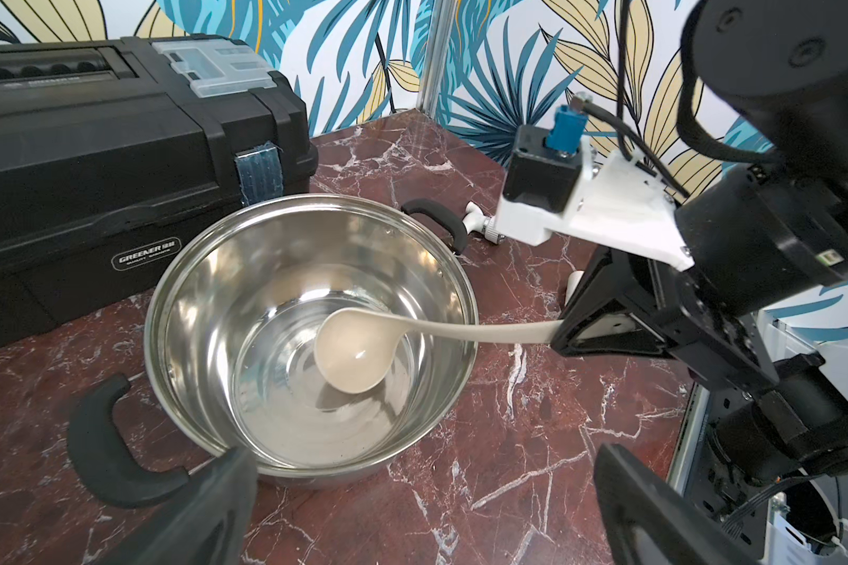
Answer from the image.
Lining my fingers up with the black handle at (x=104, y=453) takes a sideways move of 0.176m left.
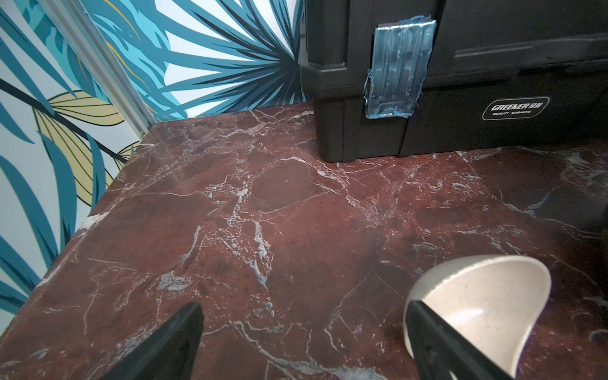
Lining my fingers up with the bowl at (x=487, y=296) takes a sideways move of 0.106m right.
